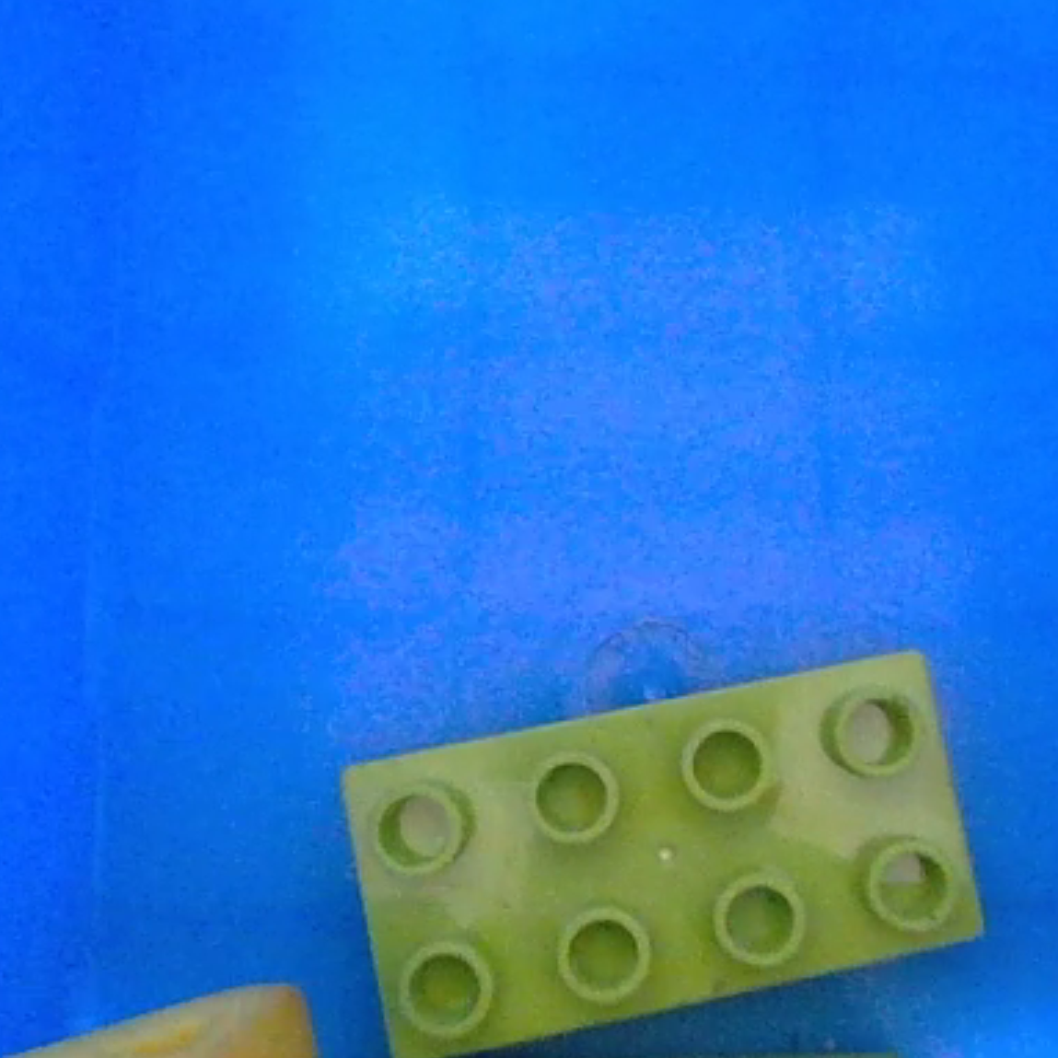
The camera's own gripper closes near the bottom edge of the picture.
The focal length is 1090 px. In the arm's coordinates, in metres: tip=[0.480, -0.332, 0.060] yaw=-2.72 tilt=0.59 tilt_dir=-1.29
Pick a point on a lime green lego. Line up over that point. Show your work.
Lime green lego: pixel (683, 852)
Spot straight below the gripper: (690, 1014)
Error right in the picture ≈ -0.001 m
Error up in the picture ≈ 0.016 m
Picture right, in the arm's axes = (cos(yaw), sin(yaw)) = (cos(-2.72), sin(-2.72)) = (-0.912, -0.409)
Picture up, in the arm's axes = (-sin(yaw), cos(yaw)) = (0.409, -0.912)
Move = error right × picture right + error up × picture up = -0.001 × (-0.912, -0.409) + 0.016 × (0.409, -0.912) = (0.007, -0.014) m
Target = tip + move = (0.480, -0.332) + (0.007, -0.014) = (0.487, -0.346) m
Length of the move = √(0.007² + (-0.014)²) = 0.016 m
Lined up before the move (within 0.02 m)? 0.016 < 0.02, so yes
